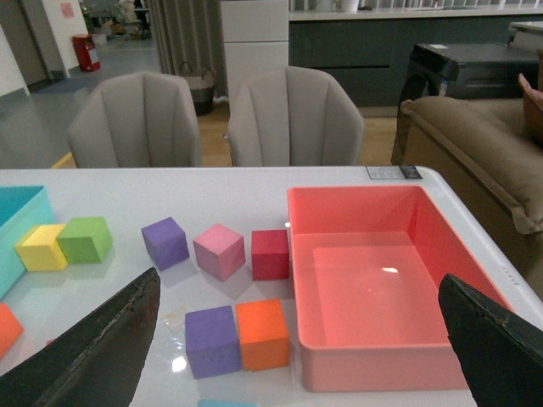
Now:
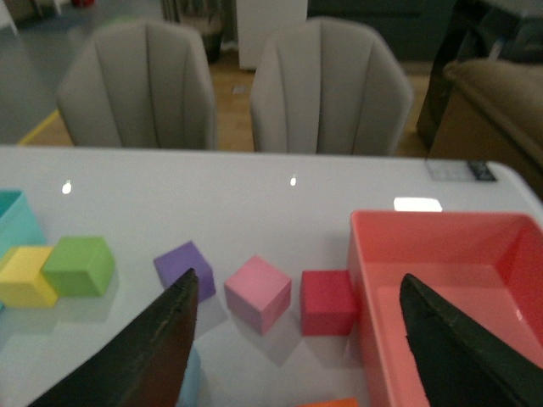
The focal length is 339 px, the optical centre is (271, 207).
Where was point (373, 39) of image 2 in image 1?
[329, 79]
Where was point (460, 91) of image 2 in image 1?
[415, 122]
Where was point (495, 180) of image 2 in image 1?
[421, 178]
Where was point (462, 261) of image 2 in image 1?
[382, 229]
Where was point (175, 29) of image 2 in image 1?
[167, 77]
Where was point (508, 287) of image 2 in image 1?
[414, 244]
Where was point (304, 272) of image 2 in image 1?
[253, 231]
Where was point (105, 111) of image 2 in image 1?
[107, 145]
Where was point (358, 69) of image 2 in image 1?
[318, 103]
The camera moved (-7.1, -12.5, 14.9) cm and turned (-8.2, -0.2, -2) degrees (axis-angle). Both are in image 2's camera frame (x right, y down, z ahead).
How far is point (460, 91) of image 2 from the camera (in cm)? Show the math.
Same point in image 1: (415, 122)
Lens distortion: small
With the camera's turn undone = (415, 122) rotated by (8.2, 0.2, 2) degrees = (427, 73)
Disparity in x = 427 - 460 = -33 px
Pixels from centre = 427 - 271 = 156 px
Depth = (focal length * move right - pixels from centre * move ahead) / disparity = (339 * (-7.1) - 156 * 14.9) / (-33) = (-2406.9 - 2324.4) / (-33) = -4731.3 / (-33) = 143.4 cm
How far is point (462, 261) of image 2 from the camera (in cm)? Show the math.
Same point in image 1: (382, 229)
Lens distortion: small
With the camera's turn undone = (382, 229) rotated by (8.2, 0.2, 2) degrees = (383, 184)
Disparity in x = 383 - 462 = -79 px
Pixels from centre = 383 - 271 = 112 px
Depth = (focal length * move right - pixels from centre * move ahead) / disparity = (339 * (-7.1) - 112 * 14.9) / (-79) = (-2406.9 - 1668.8) / (-79) = -4075.7 / (-79) = 51.6 cm
